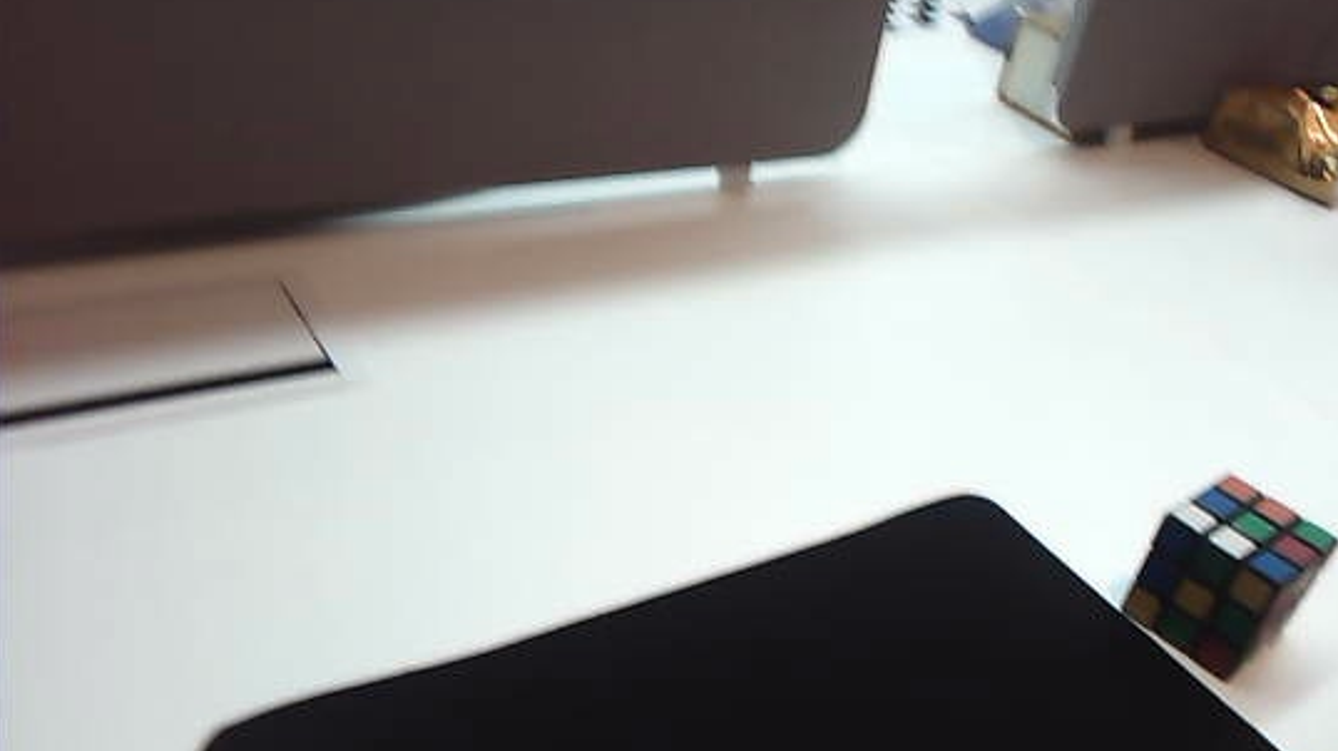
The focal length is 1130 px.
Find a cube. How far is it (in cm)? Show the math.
Pixel: (1234, 558)
Endpoints: (1174, 644), (1273, 498)
Size in the image = √((1273 - 1174)² + (644 - 498)²) = 176 px
Real size ≈ 7.9 cm
Depth = focal length × real size / size in the image = 1130 × 7.9 / 176 = 50.7 cm
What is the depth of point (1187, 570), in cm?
48.9
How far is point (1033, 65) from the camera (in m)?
1.004
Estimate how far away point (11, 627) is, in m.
0.409
